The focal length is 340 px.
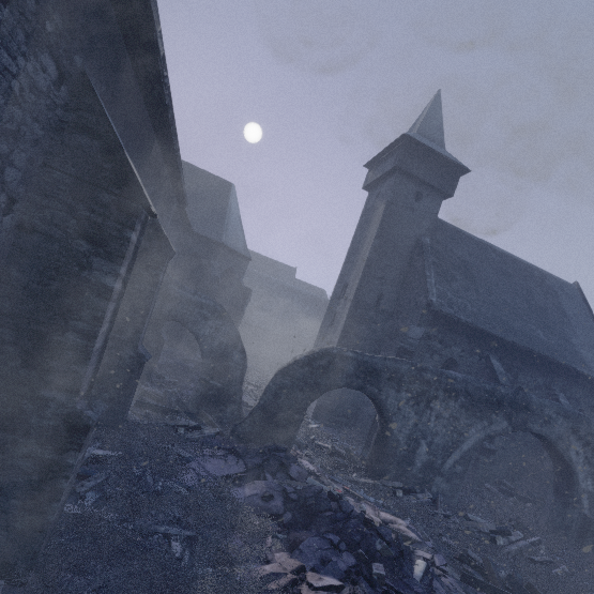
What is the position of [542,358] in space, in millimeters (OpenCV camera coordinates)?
(12546, 3150, 17573)

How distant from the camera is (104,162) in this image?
4.25 m

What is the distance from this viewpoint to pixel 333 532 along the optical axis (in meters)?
6.71

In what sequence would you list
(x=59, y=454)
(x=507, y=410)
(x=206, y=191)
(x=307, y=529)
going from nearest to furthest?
(x=59, y=454) < (x=307, y=529) < (x=507, y=410) < (x=206, y=191)

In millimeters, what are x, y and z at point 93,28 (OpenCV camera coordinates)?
(-2425, -3191, 4193)

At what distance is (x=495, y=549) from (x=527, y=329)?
12.4 m

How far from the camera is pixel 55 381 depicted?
4.17 m

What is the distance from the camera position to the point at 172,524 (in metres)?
5.96

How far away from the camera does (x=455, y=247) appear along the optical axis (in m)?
19.7

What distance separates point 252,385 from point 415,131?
16.7 meters

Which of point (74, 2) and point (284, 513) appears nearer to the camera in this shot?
point (74, 2)

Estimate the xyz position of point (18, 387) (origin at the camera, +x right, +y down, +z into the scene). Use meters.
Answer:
(-3.39, 1.11, 4.08)

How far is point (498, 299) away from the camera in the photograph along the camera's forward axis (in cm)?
1853

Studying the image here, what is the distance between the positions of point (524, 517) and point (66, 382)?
15989 millimetres

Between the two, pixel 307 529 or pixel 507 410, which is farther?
pixel 507 410

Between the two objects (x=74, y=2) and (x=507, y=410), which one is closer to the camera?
(x=74, y=2)

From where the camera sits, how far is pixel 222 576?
4.71m

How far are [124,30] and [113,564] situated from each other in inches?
290

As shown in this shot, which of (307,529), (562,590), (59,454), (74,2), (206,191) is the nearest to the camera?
(74,2)

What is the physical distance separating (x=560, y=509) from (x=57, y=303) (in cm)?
1705

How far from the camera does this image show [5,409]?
159 inches

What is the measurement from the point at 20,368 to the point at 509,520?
1517 centimetres

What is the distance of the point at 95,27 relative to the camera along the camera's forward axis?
4.23 meters
